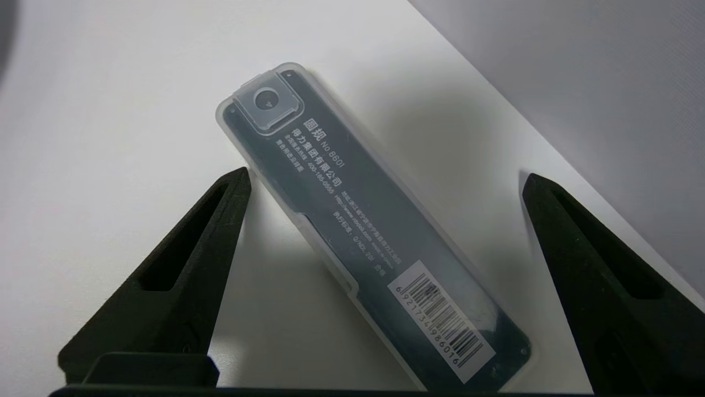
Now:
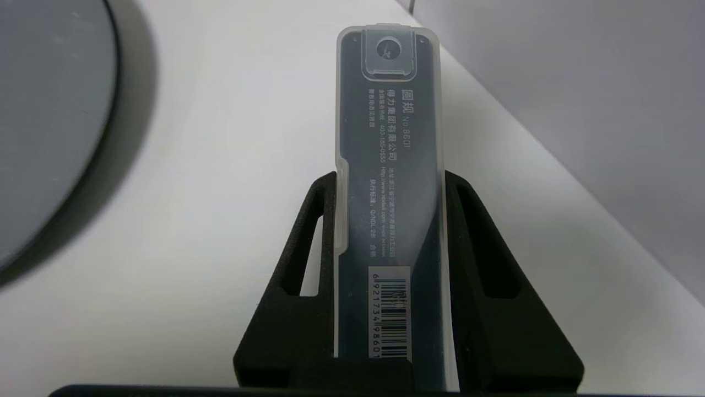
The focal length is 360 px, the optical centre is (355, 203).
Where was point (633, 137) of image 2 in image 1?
[687, 110]
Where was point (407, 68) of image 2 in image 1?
moved
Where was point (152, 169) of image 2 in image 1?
out of view
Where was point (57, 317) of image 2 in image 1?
out of view
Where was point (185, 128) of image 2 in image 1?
[52, 93]
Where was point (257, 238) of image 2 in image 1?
[144, 251]
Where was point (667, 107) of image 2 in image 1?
out of view
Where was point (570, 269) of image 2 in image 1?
hidden
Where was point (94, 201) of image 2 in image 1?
out of view
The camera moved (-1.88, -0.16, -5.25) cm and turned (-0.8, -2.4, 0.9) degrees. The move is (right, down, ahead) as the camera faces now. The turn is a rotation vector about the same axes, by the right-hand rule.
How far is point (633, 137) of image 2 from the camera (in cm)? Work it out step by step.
In image 1: (687, 110)
Lens distortion: small
Without the rotation = (687, 110) rotated by (0.8, 2.4, -0.9) degrees = (716, 95)
Disparity in x = 716 - 633 = 83 px
Pixels from centre = 716 - 355 = 361 px
Depth = (focal length * move right - pixels from centre * move ahead) / disparity = (360 * (-1.88) - 361 * (-5.25)) / 83 = (-676.8 - (-1895.25)) / 83 = 1218.45 / 83 = 14.7 cm
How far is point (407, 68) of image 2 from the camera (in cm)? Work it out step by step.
In image 1: it moved, so can't triangulate
Depth: about 12.8 cm
